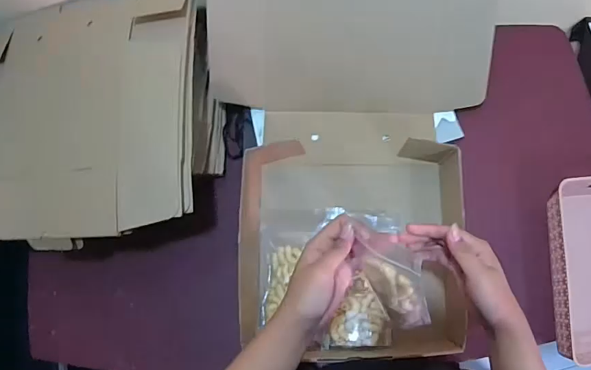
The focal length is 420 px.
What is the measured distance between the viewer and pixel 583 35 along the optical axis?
742mm

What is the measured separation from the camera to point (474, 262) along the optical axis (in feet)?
1.273

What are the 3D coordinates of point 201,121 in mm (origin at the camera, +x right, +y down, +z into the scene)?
(-165, -105, 711)

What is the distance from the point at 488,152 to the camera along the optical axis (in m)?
0.712

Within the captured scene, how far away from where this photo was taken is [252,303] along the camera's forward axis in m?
0.611

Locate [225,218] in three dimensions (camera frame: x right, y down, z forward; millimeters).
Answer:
(-123, 58, 727)

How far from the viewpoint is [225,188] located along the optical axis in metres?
0.746

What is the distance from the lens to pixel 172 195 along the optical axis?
559 millimetres

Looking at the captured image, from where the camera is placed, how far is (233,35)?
690mm

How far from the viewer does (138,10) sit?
2.012 ft

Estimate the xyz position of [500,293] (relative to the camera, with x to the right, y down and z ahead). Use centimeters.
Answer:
(20.4, 11.6, 38.4)

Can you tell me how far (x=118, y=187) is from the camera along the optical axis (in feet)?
1.851
